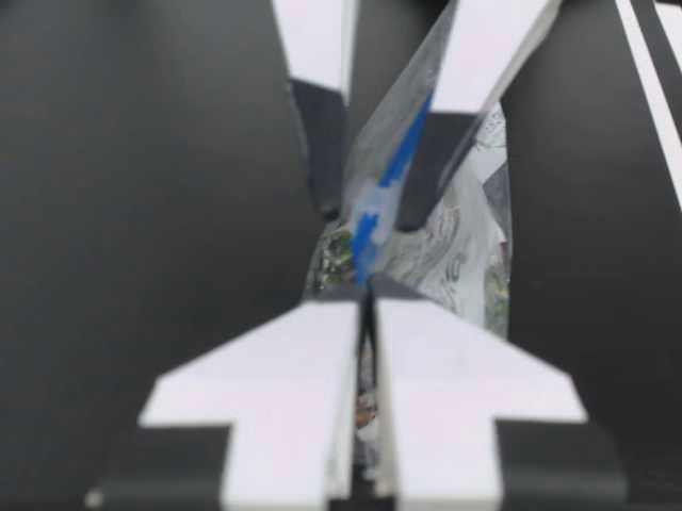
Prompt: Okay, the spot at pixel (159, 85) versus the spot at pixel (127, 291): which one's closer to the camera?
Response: the spot at pixel (127, 291)

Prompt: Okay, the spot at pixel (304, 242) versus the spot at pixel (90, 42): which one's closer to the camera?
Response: the spot at pixel (304, 242)

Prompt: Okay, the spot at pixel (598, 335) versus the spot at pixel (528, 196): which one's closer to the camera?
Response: the spot at pixel (598, 335)

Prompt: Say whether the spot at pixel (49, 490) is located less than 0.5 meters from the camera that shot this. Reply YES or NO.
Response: YES

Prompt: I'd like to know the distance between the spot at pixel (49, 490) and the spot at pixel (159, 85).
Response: about 0.256 meters

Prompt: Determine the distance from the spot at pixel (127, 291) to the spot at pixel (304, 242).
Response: about 0.084 meters

